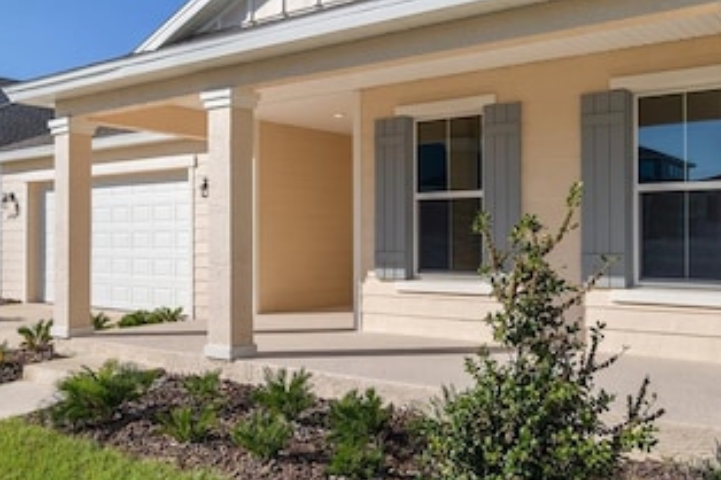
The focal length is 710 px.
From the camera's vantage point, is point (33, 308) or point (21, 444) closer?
point (21, 444)

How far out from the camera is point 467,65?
7.41m

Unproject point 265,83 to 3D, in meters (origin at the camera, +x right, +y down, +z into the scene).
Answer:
(-0.97, -1.56, 7.03)

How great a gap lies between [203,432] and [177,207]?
7043 mm

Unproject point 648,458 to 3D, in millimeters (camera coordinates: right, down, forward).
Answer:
(1808, 1378, 4673)

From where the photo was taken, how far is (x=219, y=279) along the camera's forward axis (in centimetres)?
711

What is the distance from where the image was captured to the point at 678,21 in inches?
220

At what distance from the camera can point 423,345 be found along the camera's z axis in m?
7.62

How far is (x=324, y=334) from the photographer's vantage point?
858 cm

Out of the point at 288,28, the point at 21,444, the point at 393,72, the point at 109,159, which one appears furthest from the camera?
the point at 109,159

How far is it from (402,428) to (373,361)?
168 cm

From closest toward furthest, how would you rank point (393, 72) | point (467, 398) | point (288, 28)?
point (467, 398) < point (288, 28) < point (393, 72)

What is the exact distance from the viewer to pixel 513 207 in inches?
300

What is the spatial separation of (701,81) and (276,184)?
5899mm

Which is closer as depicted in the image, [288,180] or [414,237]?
[414,237]

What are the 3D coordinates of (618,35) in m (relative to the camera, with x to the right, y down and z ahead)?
(2.21, -1.77, 6.28)

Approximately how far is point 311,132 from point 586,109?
508 centimetres

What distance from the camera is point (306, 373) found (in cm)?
616

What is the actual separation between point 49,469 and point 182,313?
6.18m

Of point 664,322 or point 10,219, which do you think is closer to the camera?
point 664,322

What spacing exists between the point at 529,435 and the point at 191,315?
832 cm

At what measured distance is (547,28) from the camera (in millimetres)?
5319

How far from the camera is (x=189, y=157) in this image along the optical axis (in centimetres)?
1125
